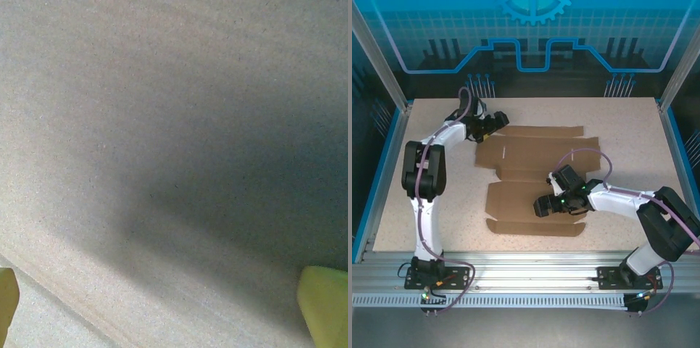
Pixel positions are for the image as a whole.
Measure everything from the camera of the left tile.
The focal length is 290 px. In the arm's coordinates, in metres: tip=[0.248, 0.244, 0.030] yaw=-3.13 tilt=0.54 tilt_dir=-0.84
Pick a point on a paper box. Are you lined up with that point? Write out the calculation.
Paper box: at (138, 145)
Spot straight below the gripper: (174, 262)
Offset right in the image: about -0.013 m
Offset up in the image: about 0.046 m
Image right, in the arm's axes = (cos(yaw), sin(yaw)) = (cos(-3.13), sin(-3.13)) = (-1.000, -0.012)
Image up, in the arm's axes = (-sin(yaw), cos(yaw)) = (0.012, -1.000)
Move = offset right * image right + offset up * image up = -0.013 * (-1.000, -0.012) + 0.046 * (0.012, -1.000) = (0.014, -0.046) m
Target = tip + move = (0.248, 0.244) + (0.014, -0.046) = (0.262, 0.198) m
Distance to move = sqrt(0.014^2 + (-0.046)^2) = 0.048 m
Lined up (within 0.02 m)? 0.048 >= 0.02, so no
